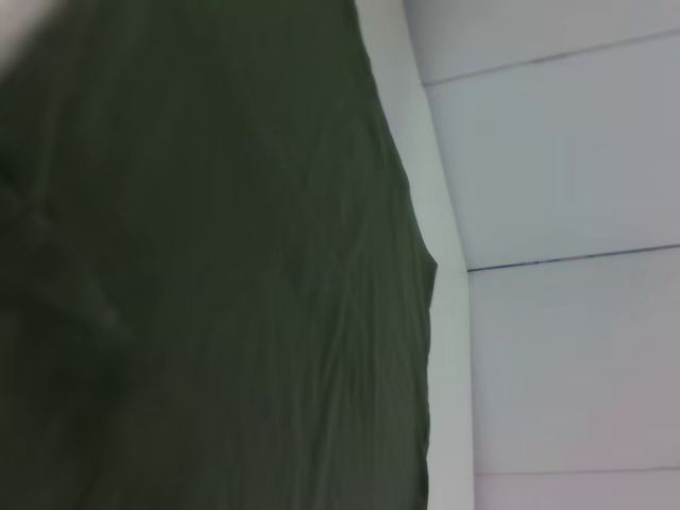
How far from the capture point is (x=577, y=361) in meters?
0.965

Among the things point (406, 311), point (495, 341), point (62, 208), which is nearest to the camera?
point (62, 208)

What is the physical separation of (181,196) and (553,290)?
916mm

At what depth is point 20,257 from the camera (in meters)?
0.162

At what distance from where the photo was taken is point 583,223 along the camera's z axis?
1029mm

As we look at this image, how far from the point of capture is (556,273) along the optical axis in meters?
1.074

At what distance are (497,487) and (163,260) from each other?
782mm

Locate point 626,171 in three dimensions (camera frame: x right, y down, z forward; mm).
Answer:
(429, -128, 955)

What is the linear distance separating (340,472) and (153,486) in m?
0.185

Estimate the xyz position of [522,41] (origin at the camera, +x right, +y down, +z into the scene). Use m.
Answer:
(0.245, -0.281, 0.843)

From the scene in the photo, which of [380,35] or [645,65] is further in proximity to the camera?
[645,65]

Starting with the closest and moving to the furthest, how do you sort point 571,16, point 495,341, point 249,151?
point 249,151 < point 571,16 < point 495,341

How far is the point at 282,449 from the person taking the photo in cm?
30.0

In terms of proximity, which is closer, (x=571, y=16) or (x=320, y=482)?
(x=320, y=482)

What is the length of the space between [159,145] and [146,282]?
5.2 cm

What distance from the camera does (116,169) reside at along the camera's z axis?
206 millimetres

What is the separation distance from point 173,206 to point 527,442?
2.629ft

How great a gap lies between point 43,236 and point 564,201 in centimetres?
94.4

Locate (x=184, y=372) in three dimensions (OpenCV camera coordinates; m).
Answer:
(-0.052, 0.040, 0.229)

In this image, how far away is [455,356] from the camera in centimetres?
87.7

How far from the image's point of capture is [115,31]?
21.9 centimetres

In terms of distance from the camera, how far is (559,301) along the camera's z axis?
1.039m

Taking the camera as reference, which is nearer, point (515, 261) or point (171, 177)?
point (171, 177)
